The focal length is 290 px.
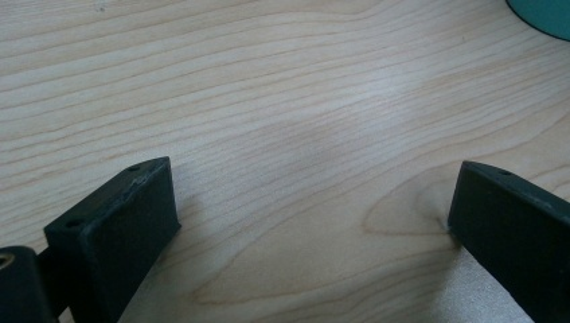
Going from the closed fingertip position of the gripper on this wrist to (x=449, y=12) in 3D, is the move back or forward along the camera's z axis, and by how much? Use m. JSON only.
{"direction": "forward", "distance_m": 0.027}

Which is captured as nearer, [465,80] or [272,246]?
[272,246]

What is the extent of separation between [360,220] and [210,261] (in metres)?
0.05

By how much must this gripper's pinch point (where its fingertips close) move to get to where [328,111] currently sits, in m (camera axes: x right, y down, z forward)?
(0.008, -0.027, 0.002)

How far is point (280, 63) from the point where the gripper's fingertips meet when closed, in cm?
5.2

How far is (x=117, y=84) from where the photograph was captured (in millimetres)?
120

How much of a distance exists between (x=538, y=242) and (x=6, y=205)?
15.1 centimetres

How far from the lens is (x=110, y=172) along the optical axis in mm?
104

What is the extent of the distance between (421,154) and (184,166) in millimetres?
87

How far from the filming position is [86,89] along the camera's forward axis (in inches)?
4.69

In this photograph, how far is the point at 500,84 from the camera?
12.2cm

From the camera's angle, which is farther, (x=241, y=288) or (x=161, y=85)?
(x=161, y=85)

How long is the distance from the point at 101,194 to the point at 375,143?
8.8cm

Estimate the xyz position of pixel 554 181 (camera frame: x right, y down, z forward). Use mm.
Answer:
(96, 7, 103)

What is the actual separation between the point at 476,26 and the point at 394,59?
0.156 ft

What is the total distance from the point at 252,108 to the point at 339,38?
5.4 cm

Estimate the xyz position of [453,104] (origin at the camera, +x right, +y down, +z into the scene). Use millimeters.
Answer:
(68, -23, 117)

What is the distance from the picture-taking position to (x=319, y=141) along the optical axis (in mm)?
109

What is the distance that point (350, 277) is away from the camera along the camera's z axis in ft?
0.29

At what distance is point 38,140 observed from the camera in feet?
0.36

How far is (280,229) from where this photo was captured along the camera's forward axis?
9.5cm

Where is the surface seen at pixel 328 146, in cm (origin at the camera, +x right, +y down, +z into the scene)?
(1.6, -0.6, 10.9)

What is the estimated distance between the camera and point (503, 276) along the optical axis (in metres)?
0.07

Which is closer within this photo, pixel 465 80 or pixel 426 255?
pixel 426 255

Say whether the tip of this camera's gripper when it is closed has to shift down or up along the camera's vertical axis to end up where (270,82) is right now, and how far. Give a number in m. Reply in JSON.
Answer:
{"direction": "up", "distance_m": 0.040}
